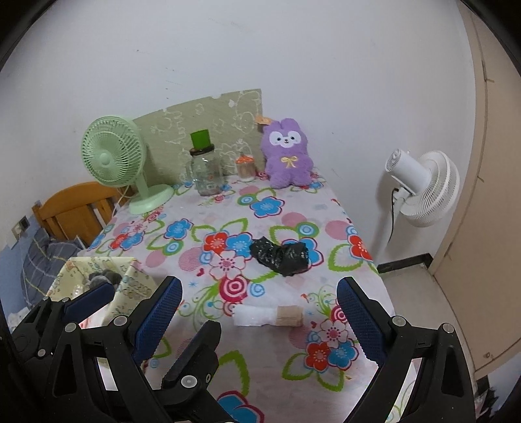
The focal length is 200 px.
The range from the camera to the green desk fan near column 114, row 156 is 40.0cm.
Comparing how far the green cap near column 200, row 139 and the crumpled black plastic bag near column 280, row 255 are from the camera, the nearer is the crumpled black plastic bag.
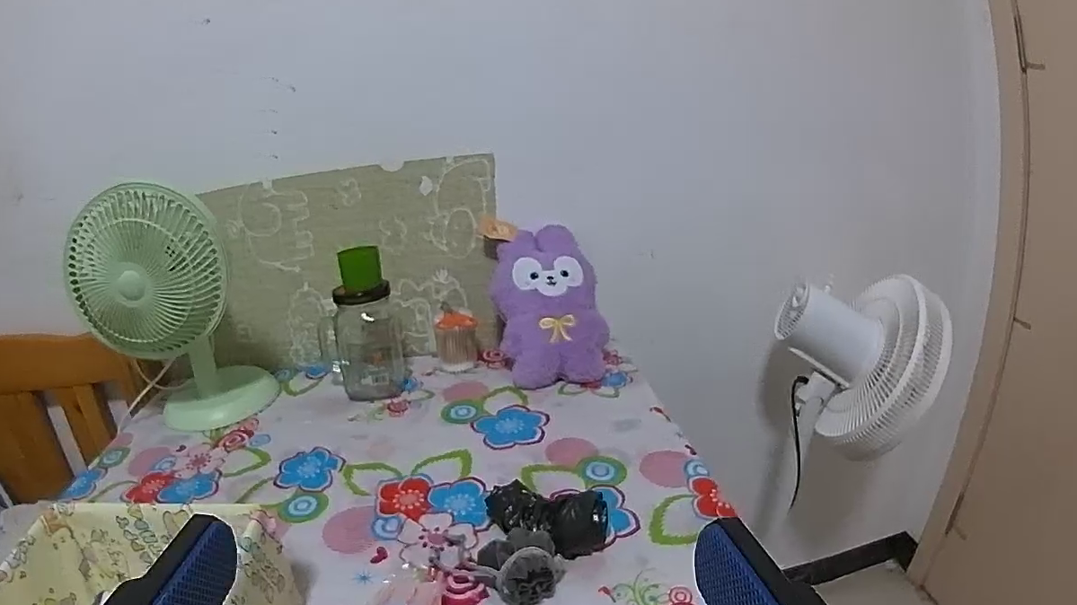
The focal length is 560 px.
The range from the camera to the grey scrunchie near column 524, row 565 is 35.1cm.
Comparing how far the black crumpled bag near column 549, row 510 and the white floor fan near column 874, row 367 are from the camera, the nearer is the black crumpled bag.
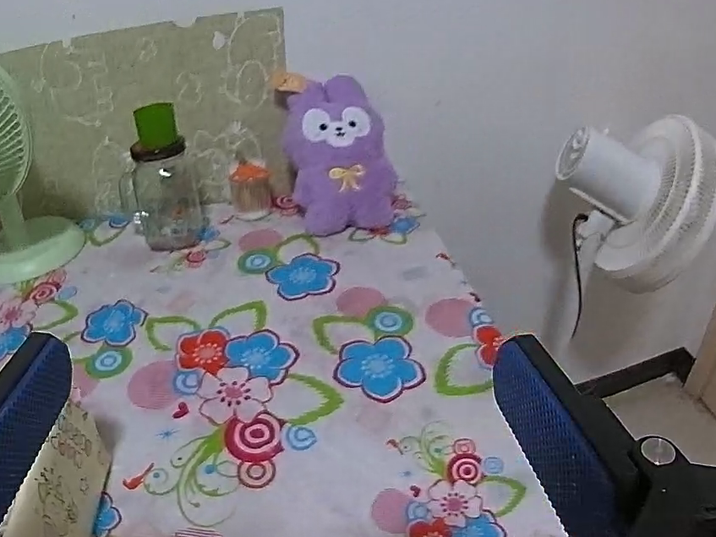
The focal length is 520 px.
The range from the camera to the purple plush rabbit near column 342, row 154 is 67.0cm.
